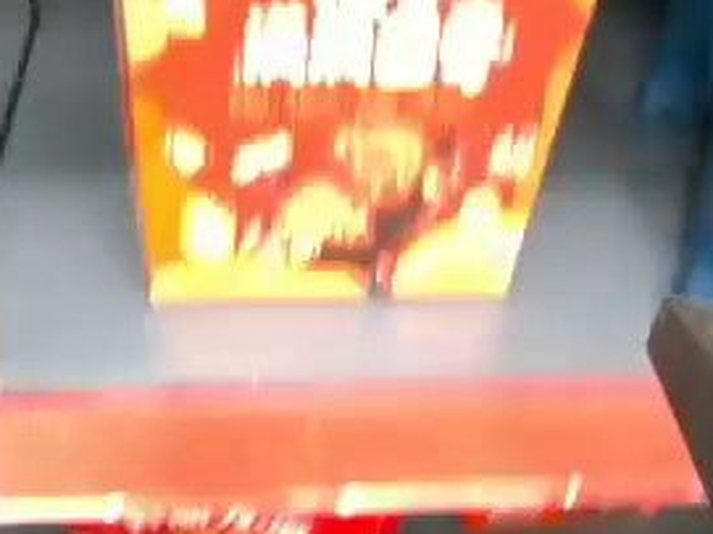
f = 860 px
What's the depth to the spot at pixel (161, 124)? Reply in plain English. The spot at pixel (161, 124) lies at roughly 10.4 in from the camera.
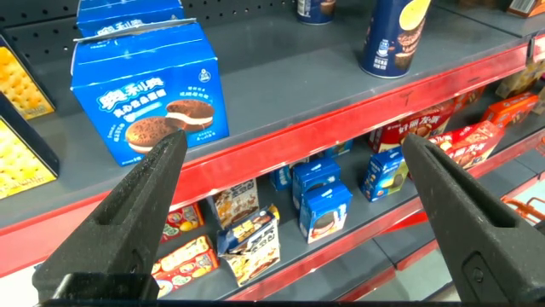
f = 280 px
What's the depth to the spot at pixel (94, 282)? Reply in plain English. The spot at pixel (94, 282) lies at roughly 2.5 in from the camera.
